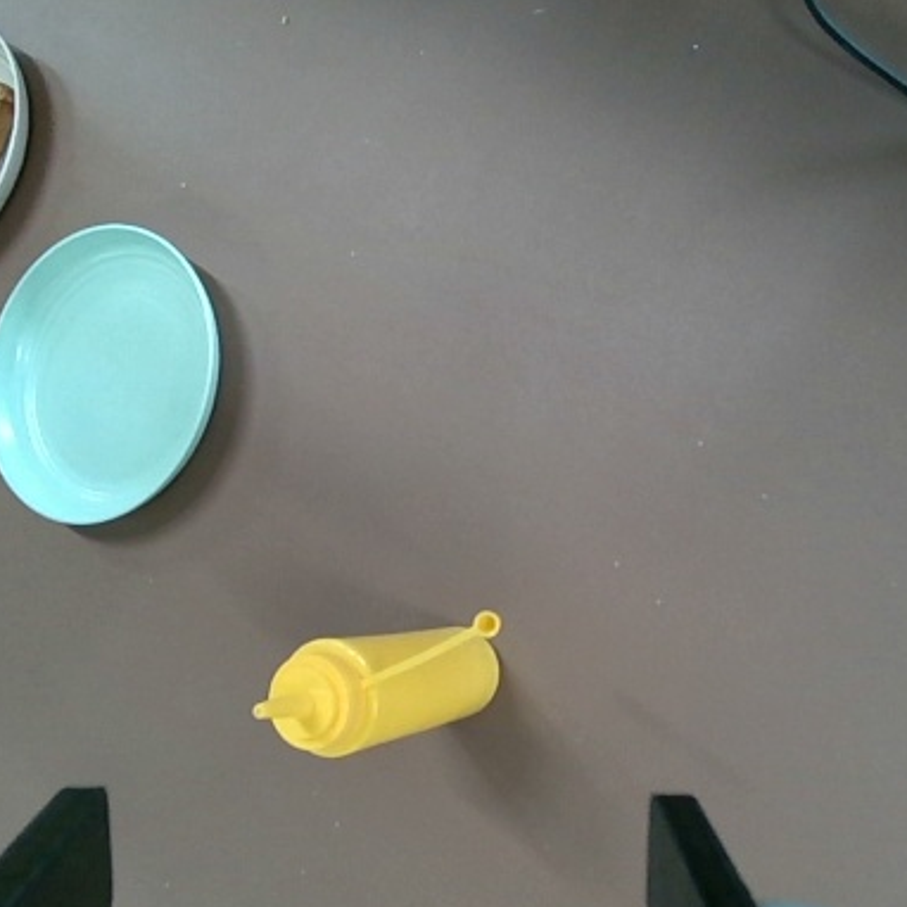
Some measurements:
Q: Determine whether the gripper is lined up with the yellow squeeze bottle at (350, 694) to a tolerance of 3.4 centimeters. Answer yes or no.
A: No
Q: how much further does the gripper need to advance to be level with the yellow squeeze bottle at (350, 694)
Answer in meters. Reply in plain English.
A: Looking down the gripper's axis, the fingertips are behind the yellow squeeze bottle at (350, 694) by 0.190 meters.
